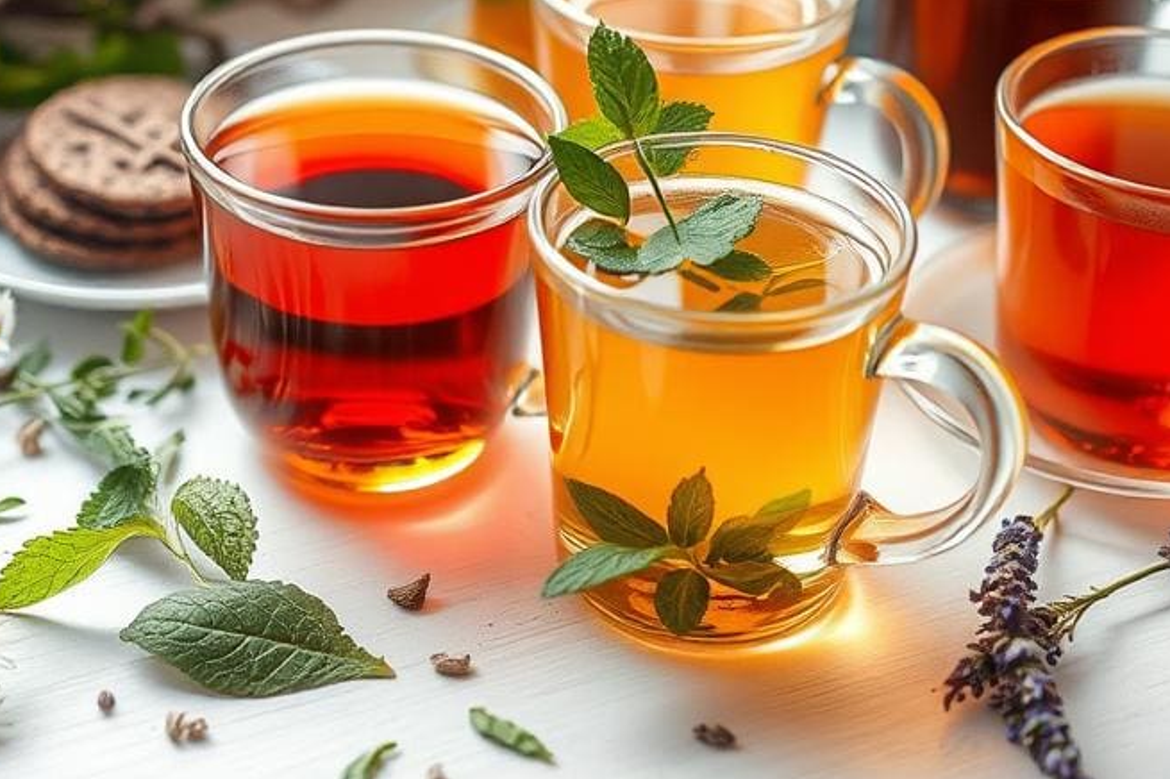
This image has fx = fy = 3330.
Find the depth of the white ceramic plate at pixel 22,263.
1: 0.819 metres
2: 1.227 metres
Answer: 1
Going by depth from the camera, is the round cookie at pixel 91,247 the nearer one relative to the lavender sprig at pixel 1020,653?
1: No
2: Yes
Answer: 1
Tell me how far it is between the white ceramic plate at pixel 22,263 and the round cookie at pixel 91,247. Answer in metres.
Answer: 0.018 metres
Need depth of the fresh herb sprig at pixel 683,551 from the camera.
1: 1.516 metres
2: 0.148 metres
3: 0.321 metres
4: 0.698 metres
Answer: 4
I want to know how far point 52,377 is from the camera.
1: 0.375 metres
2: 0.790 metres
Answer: 2
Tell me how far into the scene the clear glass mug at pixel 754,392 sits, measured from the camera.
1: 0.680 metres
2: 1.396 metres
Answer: 1
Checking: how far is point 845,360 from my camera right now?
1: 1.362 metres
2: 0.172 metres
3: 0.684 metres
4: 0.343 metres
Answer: 3
